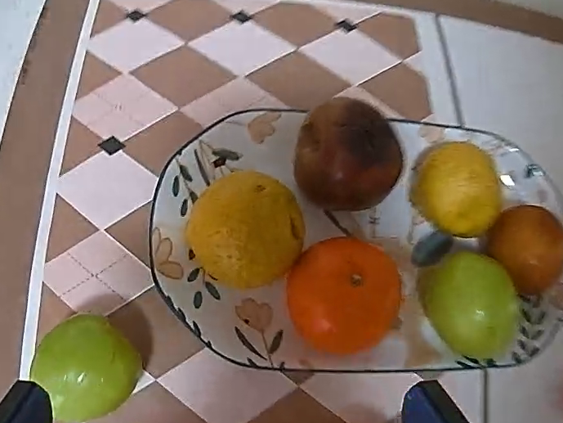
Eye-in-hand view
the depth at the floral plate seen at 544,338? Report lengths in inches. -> 10.4 in
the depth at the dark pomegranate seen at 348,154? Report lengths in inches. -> 9.9 in
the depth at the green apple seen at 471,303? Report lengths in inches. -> 9.6 in
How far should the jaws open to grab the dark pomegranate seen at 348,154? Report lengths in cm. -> 6.2 cm
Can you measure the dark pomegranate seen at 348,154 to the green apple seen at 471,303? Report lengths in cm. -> 10.3 cm
